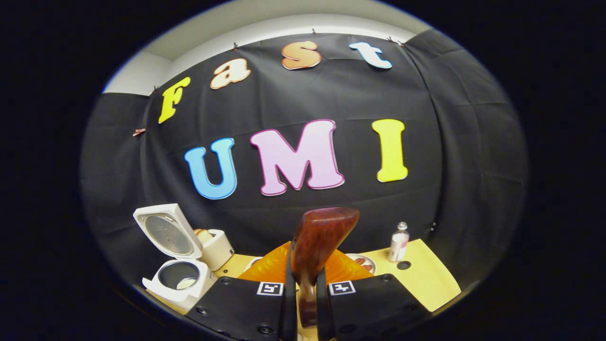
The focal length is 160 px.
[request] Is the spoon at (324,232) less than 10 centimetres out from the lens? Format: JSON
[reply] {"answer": true}
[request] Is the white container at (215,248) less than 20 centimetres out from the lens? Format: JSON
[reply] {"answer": false}
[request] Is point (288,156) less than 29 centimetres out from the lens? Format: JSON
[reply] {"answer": false}
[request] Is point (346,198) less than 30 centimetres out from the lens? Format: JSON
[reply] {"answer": false}
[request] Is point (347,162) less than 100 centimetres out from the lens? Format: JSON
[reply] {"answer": true}
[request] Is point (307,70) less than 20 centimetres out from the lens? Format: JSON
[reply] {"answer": false}
